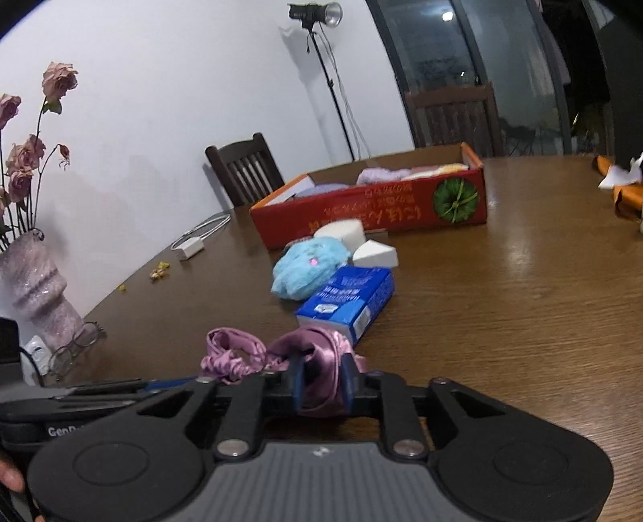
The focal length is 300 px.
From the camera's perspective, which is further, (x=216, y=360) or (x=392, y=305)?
(x=392, y=305)

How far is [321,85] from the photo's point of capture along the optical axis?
64.42 inches

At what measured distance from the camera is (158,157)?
0.748m

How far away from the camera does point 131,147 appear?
0.654 meters

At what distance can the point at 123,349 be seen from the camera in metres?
0.338

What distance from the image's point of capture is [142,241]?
71.8 centimetres

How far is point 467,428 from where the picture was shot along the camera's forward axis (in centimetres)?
6.1

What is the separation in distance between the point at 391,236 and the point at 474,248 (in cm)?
11.0

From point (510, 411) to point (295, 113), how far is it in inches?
73.25

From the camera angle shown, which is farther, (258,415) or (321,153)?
(321,153)

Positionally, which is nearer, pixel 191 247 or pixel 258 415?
pixel 258 415

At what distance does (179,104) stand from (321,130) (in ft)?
4.007

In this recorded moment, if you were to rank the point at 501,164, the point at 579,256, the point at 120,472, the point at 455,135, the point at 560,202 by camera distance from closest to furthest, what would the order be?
the point at 120,472, the point at 579,256, the point at 560,202, the point at 501,164, the point at 455,135

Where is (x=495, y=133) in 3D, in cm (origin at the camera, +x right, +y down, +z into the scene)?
(70.8, -64.6, 95.2)

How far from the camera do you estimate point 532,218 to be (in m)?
0.293

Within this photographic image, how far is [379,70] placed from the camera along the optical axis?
1.495 metres

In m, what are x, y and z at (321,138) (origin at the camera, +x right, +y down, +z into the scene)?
(-0.006, -1.036, 1.846)

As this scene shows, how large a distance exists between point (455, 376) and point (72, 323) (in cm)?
63.5

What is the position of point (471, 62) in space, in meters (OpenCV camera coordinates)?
(0.950, -1.466, 1.312)

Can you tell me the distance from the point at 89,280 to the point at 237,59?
1.187 m

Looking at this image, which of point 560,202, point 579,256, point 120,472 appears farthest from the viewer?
point 560,202

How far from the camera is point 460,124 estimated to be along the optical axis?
1185 mm

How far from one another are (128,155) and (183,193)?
0.234m
